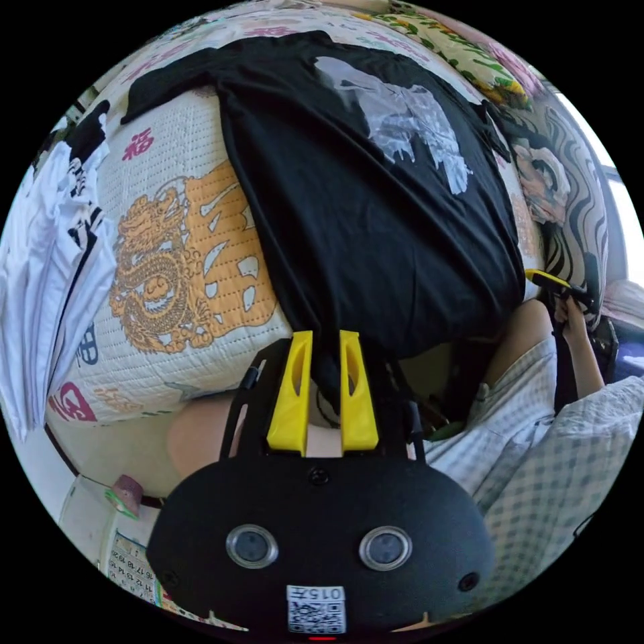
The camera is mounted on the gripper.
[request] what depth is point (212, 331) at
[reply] The distance between the lens and point (212, 331) is 160 mm.
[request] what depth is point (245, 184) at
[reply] The distance between the lens and point (245, 184) is 140 mm.
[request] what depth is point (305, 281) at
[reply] The distance between the lens and point (305, 281) is 175 mm.
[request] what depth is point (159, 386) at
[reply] The distance between the lens and point (159, 386) is 154 mm.
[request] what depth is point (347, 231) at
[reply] The distance between the lens and point (347, 231) is 176 mm.
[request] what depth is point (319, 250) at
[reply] The distance between the lens and point (319, 250) is 170 mm.
